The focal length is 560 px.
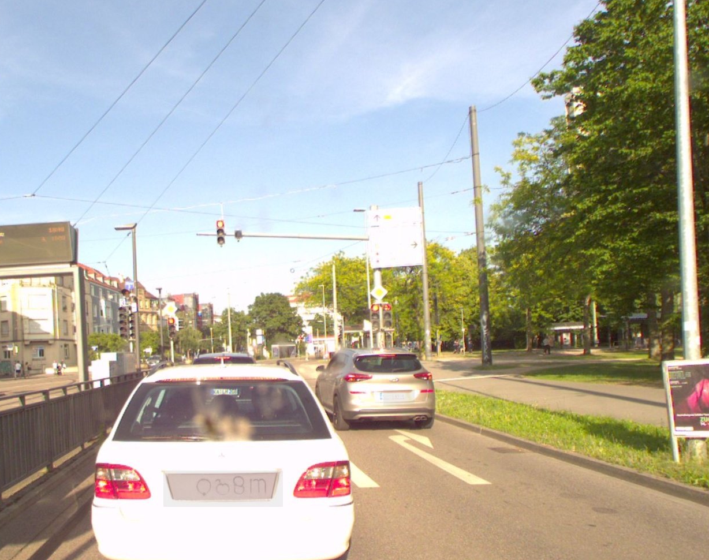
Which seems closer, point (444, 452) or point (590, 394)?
point (444, 452)

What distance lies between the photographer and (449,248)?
183ft

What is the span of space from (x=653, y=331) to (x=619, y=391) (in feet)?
65.3

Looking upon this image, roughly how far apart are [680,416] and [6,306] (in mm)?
77282

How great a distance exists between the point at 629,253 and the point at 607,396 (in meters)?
4.31

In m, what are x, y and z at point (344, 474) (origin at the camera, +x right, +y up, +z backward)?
(-0.08, -1.24, -3.58)

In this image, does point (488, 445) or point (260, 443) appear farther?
point (488, 445)

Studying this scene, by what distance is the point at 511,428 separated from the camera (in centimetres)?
1035

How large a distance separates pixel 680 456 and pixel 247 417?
6185 millimetres

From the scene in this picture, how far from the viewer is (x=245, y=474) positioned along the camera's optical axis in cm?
340

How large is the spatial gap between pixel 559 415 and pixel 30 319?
7188cm

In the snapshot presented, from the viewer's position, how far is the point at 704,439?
7.53m

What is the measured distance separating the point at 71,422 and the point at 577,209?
14342 mm

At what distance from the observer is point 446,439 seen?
10153mm

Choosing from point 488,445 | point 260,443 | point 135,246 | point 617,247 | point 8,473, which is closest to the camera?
point 260,443

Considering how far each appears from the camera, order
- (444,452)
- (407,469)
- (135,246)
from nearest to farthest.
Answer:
(407,469), (444,452), (135,246)

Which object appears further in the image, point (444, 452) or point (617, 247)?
point (617, 247)

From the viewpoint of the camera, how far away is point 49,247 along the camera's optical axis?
785 cm

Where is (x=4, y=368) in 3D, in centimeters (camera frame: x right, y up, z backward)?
(-4665, -1119, -6570)

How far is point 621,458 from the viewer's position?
7846 mm

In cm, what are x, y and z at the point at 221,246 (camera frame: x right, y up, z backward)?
(-462, 113, -1887)

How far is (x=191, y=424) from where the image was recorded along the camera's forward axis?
3298 mm

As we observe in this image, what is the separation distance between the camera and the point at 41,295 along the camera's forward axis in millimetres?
67774
